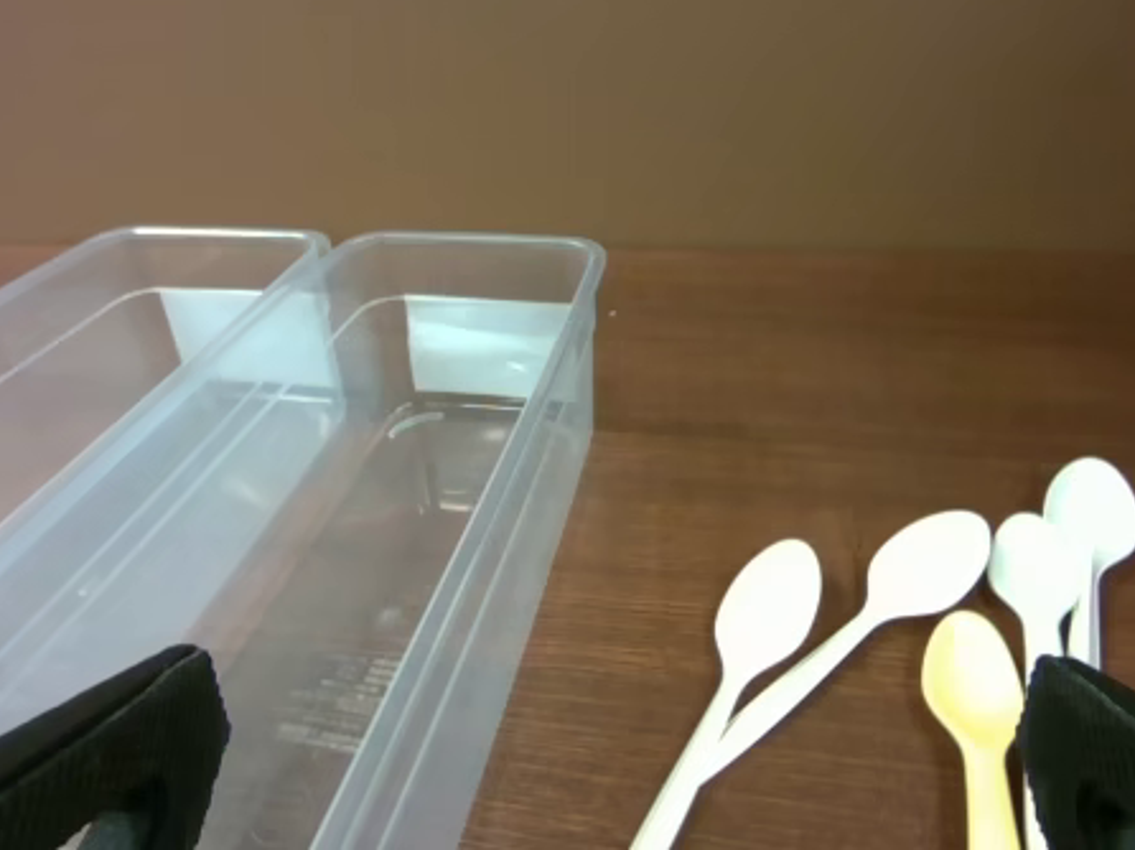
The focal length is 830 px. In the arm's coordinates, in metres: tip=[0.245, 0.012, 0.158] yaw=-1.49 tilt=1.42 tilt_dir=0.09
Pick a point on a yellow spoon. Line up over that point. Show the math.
Yellow spoon: pixel (970, 675)
Spot straight below the gripper: below the picture
Offset right in the picture ≈ 0.115 m
Offset up in the picture ≈ 0.123 m
Picture right, in the arm's axes = (cos(yaw), sin(yaw)) = (cos(-1.49), sin(-1.49)) = (0.081, -0.997)
Picture up, in the arm's axes = (-sin(yaw), cos(yaw)) = (0.997, 0.081)
Move = offset right · picture right + offset up · picture up = 0.115 · (0.081, -0.997) + 0.123 · (0.997, 0.081) = (0.132, -0.105) m
New position = tip + move = (0.245, 0.012) + (0.132, -0.105) = (0.377, -0.093) m
Length of the move = √(0.132² + (-0.105)²) = 0.169 m
Lined up before moving (within 0.02 m)? 0.169 ≥ 0.02, so no
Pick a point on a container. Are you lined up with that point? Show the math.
Container: pixel (309, 522)
Spot straight below the gripper: below the picture
Offset right in the picture ≈ -0.147 m
Offset up in the picture ≈ 0.217 m
Picture right, in the arm's axes = (cos(yaw), sin(yaw)) = (cos(-1.49), sin(-1.49)) = (0.081, -0.997)
Picture up, in the arm's axes = (-sin(yaw), cos(yaw)) = (0.997, 0.081)
Move = offset right · picture right + offset up · picture up = -0.147 · (0.081, -0.997) + 0.217 · (0.997, 0.081) = (0.204, 0.164) m
New position = tip + move = (0.245, 0.012) + (0.204, 0.164) = (0.449, 0.176) m
Length of the move = √(0.204² + 0.164²) = 0.262 m
Lined up (within 0.02 m)? 0.262 ≥ 0.02, so no
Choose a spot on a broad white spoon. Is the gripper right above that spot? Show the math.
Broad white spoon: pixel (772, 596)
Spot straight below the gripper: below the picture
Offset right in the picture ≈ 0.052 m
Offset up in the picture ≈ 0.159 m
Picture right, in the arm's axes = (cos(yaw), sin(yaw)) = (cos(-1.49), sin(-1.49)) = (0.081, -0.997)
Picture up, in the arm's axes = (-sin(yaw), cos(yaw)) = (0.997, 0.081)
Move = offset right · picture right + offset up · picture up = 0.052 · (0.081, -0.997) + 0.159 · (0.997, 0.081) = (0.163, -0.039) m
New position = tip + move = (0.245, 0.012) + (0.163, -0.039) = (0.408, -0.027) m
Length of the move = √(0.163² + (-0.039)²) = 0.168 m
Lined up (within 0.02 m)? 0.168 ≥ 0.02, so no
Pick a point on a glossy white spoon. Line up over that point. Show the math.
Glossy white spoon: pixel (1090, 507)
Spot straight below the gripper: below the picture
Offset right in the picture ≈ 0.193 m
Offset up in the picture ≈ 0.206 m
Picture right, in the arm's axes = (cos(yaw), sin(yaw)) = (cos(-1.49), sin(-1.49)) = (0.081, -0.997)
Picture up, in the arm's axes = (-sin(yaw), cos(yaw)) = (0.997, 0.081)
Move = offset right · picture right + offset up · picture up = 0.193 · (0.081, -0.997) + 0.206 · (0.997, 0.081) = (0.221, -0.176) m
New position = tip + move = (0.245, 0.012) + (0.221, -0.176) = (0.466, -0.164) m
Length of the move = √(0.221² + (-0.176)²) = 0.283 m
Lined up before moving (within 0.02 m)? 0.283 ≥ 0.02, so no
